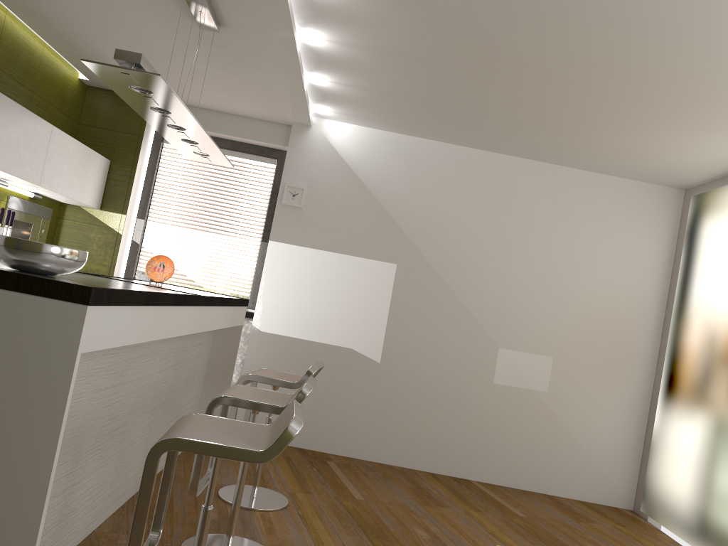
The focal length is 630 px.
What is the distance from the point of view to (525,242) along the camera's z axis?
5363 millimetres

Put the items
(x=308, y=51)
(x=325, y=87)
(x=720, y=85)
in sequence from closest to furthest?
(x=720, y=85) < (x=308, y=51) < (x=325, y=87)

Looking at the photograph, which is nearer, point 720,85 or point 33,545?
point 33,545

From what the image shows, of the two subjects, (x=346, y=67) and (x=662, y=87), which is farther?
(x=346, y=67)

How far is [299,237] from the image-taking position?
5312 millimetres

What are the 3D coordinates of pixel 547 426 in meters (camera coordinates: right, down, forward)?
(1.54, 1.29, 5.28)

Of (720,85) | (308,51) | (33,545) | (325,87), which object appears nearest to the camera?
(33,545)

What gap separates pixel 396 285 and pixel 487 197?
1.08 m

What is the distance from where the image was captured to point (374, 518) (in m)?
3.79

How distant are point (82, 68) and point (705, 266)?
5.09 meters

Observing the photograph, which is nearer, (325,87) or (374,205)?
(325,87)

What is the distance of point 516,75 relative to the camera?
3733 millimetres

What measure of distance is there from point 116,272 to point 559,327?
381 cm

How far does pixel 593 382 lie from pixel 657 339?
661mm

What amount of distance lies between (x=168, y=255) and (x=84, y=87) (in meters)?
1.59

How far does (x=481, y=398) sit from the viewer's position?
5280 millimetres

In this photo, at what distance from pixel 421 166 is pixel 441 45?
1.88 meters

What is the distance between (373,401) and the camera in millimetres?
5255

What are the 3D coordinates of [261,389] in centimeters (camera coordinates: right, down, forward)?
(-50, 57, 308)

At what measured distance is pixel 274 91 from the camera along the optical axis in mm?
4619

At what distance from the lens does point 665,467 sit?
486 cm

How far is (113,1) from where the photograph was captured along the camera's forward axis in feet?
11.7

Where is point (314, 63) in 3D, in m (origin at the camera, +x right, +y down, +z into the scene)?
(-0.33, -1.38, 4.16)
